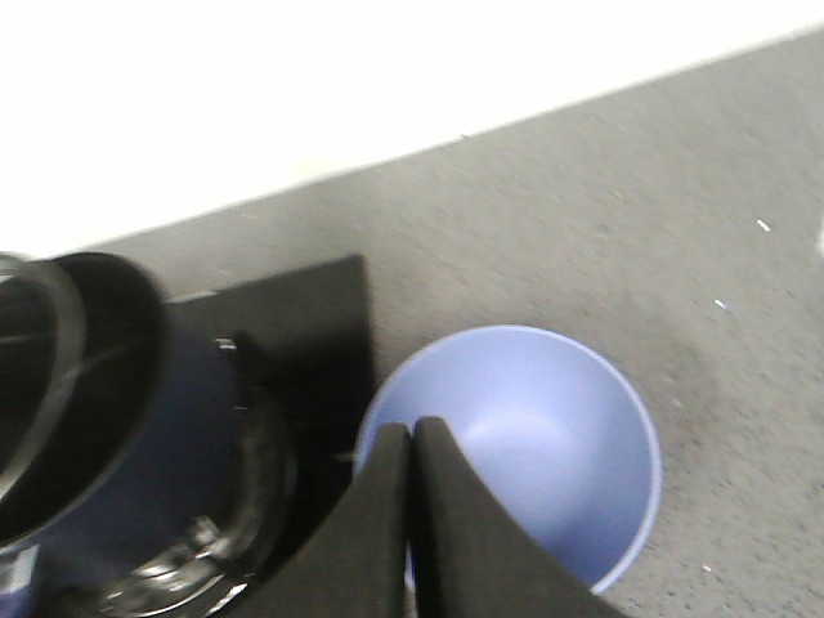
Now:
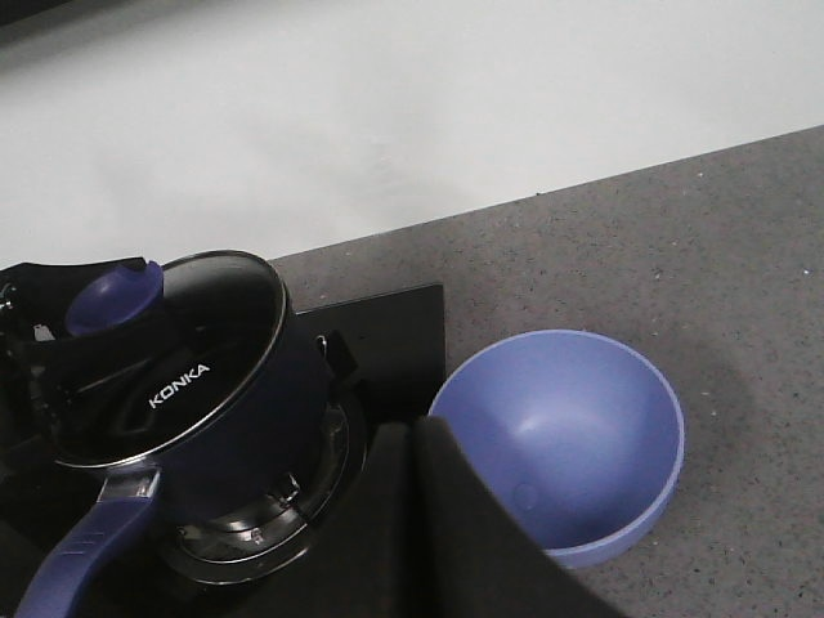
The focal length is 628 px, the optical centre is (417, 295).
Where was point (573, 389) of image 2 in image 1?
[524, 391]
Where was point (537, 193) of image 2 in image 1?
[462, 135]
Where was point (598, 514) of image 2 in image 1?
[560, 537]
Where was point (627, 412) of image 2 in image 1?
[588, 420]
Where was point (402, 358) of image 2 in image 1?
[322, 350]
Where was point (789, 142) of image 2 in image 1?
[737, 65]
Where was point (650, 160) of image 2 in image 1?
[586, 90]
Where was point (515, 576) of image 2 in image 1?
on the gripper
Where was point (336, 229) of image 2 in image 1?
[229, 188]
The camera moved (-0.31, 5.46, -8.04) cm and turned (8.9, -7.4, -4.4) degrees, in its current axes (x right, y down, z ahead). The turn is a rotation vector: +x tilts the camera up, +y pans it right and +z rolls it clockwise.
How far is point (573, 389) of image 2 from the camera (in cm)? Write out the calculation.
In image 1: (524, 391)
Lens distortion: small
Corrected for the turn = (524, 391) rotated by (-8.9, 7.4, 4.4) degrees = (604, 511)
Disparity in y = 511 − 389 = 122 px
Pixels from centre = 511 − 295 = 216 px
Depth = (focal length × move down − pixels from centre × move ahead) / disparity = (628 × 5.46 − 216 × (-8.04)) / 122 = (3428.88 − (-1736.64)) / 122 = 5165.52 / 122 = 42.3 cm
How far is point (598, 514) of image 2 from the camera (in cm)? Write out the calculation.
In image 1: (560, 537)
Lens distortion: small
Corrected for the turn = (560, 537) rotated by (-8.9, 7.4, 4.4) degrees = (638, 685)
Disparity in y = 685 − 514 = 171 px
Pixels from centre = 685 − 295 = 390 px
Depth = (focal length × move down − pixels from centre × move ahead) / disparity = (628 × 5.46 − 390 × (-8.04)) / 171 = (3428.88 − (-3135.6)) / 171 = 6564.48 / 171 = 38.4 cm
